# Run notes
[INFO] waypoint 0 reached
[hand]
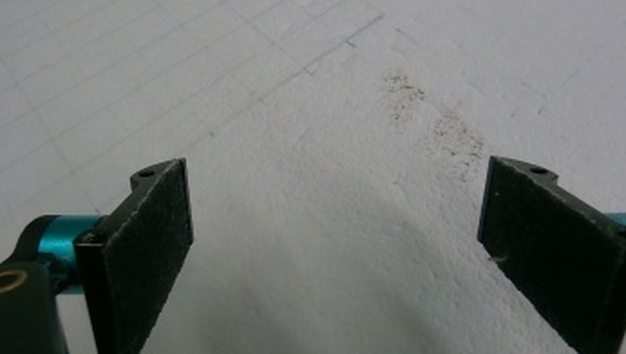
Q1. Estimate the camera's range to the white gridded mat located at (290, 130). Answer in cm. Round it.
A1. 15 centimeters

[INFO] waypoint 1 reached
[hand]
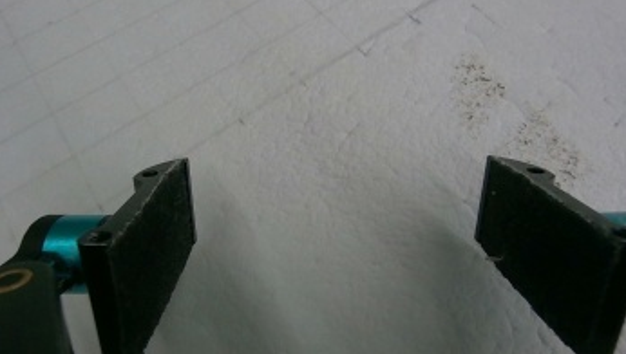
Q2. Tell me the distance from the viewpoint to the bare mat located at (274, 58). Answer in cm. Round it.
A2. 13 centimeters

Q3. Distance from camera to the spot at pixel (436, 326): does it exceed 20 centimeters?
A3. no

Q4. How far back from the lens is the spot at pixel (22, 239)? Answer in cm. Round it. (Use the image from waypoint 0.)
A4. 7 centimeters

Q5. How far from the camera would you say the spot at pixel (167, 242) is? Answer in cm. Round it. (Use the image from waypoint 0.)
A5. 8 centimeters

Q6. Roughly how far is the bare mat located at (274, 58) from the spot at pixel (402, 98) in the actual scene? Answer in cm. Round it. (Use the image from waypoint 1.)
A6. 4 centimeters

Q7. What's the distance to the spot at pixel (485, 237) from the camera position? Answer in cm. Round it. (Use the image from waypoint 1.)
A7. 10 centimeters

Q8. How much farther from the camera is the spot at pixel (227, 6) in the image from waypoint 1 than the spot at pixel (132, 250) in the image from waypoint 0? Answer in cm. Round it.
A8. 7 centimeters

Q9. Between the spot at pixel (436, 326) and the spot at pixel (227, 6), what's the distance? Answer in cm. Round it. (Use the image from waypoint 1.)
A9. 12 centimeters

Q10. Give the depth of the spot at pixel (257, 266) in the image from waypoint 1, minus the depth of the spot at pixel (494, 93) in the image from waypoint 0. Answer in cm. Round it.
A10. -5 centimeters

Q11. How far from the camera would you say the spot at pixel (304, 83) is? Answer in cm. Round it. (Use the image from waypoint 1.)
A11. 13 centimeters

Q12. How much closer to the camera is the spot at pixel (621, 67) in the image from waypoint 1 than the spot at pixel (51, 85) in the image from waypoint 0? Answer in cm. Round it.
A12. 3 centimeters

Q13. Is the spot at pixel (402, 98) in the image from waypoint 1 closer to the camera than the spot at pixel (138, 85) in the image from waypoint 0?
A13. yes

